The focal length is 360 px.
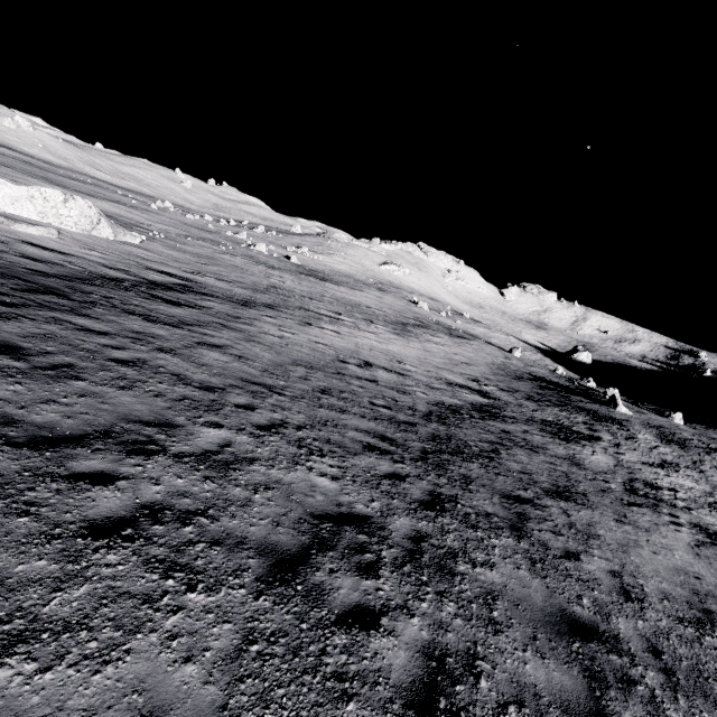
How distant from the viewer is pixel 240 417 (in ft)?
27.9

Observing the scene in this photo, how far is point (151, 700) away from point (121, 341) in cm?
948

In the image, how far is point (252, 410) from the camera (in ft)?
29.8

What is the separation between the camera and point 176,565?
427cm

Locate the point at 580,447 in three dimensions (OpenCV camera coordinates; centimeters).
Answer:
(1105, 443, 1781)

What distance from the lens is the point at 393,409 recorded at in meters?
13.3

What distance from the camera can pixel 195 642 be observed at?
353 centimetres

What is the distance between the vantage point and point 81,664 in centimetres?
304

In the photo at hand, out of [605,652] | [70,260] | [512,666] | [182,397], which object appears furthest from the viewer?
[70,260]

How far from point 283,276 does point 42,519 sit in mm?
37755

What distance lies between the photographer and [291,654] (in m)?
3.76

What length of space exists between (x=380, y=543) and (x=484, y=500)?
4064 mm

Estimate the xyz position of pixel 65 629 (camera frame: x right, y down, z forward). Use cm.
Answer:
(-265, 245, 325)

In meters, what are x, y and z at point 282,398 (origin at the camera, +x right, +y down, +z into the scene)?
(-2.23, 1.17, 10.59)

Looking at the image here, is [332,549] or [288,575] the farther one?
[332,549]

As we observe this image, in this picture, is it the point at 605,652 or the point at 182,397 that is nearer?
the point at 605,652

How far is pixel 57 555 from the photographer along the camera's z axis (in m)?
3.87

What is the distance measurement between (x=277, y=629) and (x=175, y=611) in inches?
43.2

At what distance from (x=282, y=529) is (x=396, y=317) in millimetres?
35529

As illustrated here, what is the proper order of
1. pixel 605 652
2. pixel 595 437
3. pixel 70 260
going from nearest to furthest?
pixel 605 652, pixel 70 260, pixel 595 437

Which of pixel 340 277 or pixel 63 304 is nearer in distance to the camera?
pixel 63 304

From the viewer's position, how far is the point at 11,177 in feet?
114

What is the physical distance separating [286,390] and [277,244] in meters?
70.1
